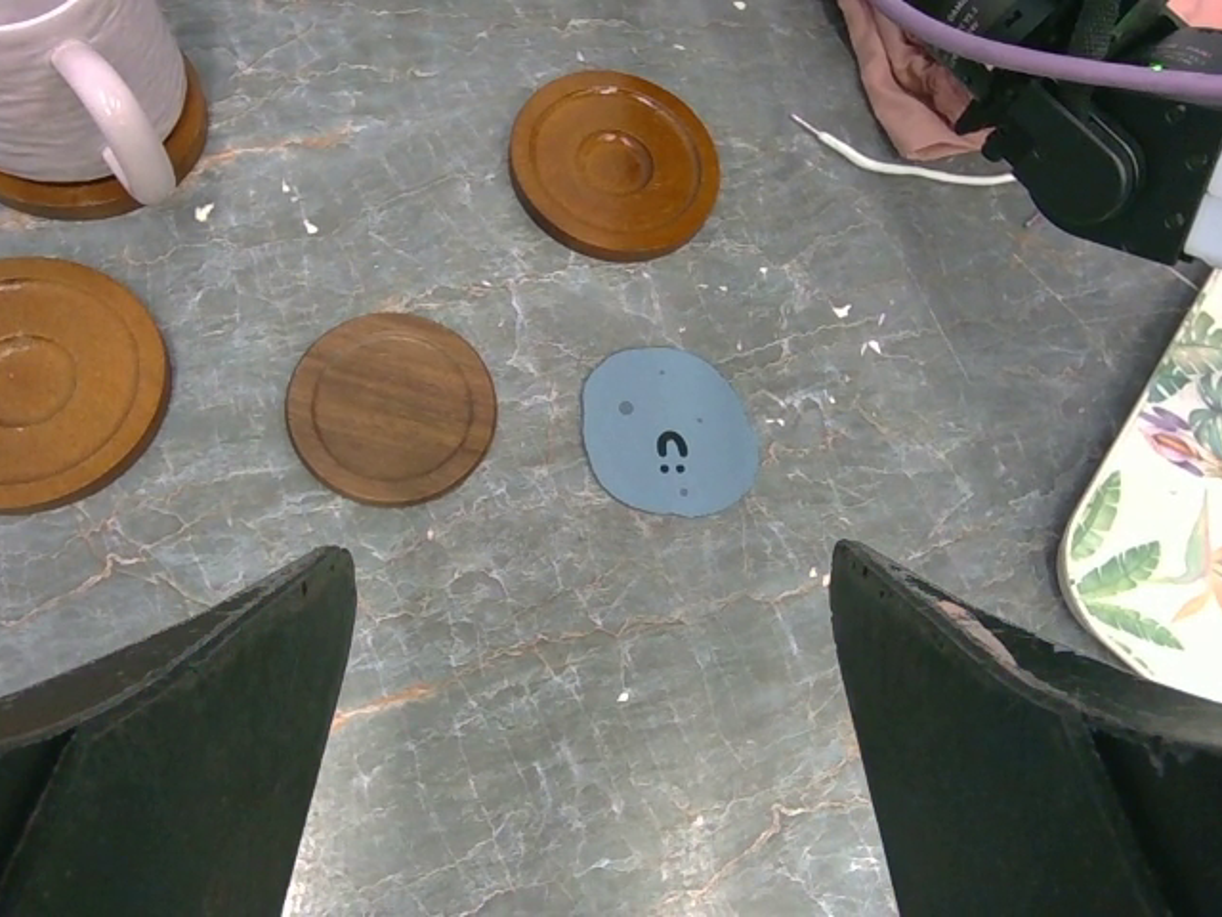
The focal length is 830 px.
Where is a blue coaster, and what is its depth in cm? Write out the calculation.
Location: (673, 447)
Endpoints: (583, 432), (753, 432)
Size in the image = 753 - 583 = 170 px
Real size ≈ 8.2 cm
Depth = focal length * real size / size in the image = 830 * 8.2 / 170 = 40.0 cm
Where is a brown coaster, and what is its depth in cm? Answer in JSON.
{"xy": [16, 367], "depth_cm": 33.2}
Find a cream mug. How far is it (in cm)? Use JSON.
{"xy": [48, 77], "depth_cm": 30.0}
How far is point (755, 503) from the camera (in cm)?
38.6
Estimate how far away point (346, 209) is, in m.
0.39
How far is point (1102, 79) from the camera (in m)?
0.27
